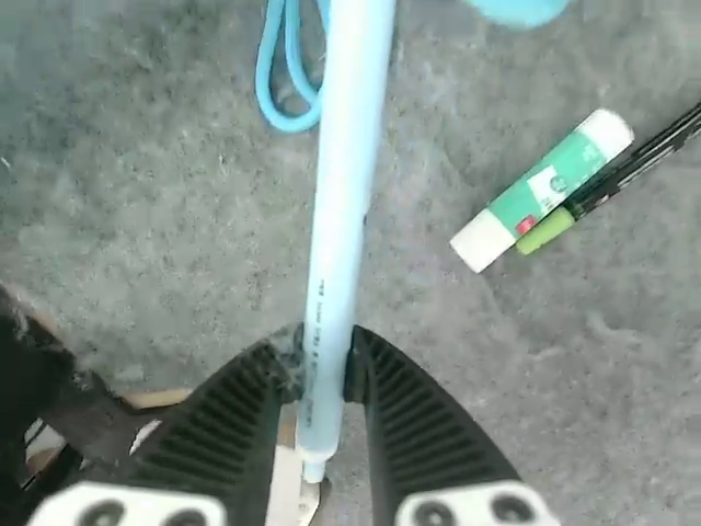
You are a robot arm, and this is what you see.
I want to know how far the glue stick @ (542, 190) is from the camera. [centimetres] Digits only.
20.8

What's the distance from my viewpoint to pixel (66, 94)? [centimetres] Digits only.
20.0

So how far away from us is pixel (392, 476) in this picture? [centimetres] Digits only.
8.6

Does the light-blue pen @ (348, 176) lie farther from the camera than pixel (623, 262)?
No.

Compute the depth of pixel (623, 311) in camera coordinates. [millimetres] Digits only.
246

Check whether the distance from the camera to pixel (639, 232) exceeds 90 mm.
Yes.

